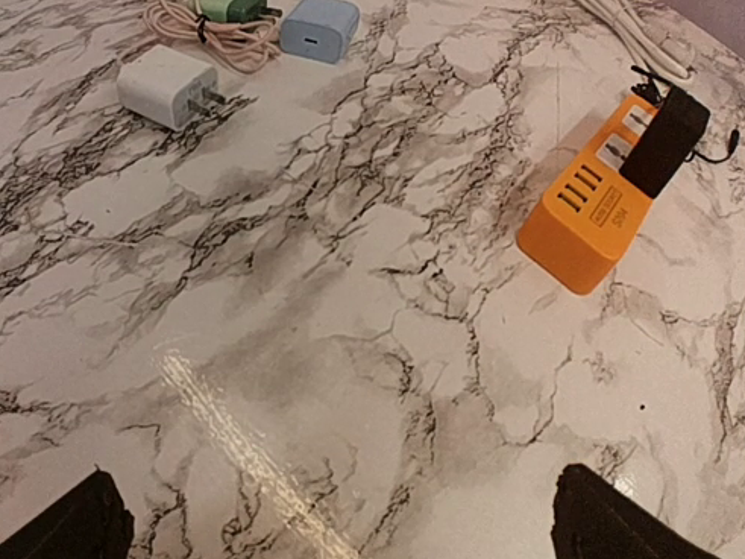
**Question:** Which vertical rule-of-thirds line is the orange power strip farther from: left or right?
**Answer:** left

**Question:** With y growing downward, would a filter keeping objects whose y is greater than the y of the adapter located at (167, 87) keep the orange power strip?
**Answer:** yes

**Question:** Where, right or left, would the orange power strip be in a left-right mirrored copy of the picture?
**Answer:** left

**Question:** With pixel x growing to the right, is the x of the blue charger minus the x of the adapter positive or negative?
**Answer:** positive

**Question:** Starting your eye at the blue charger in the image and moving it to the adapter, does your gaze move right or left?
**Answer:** left

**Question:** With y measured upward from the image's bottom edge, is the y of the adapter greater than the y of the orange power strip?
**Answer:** yes

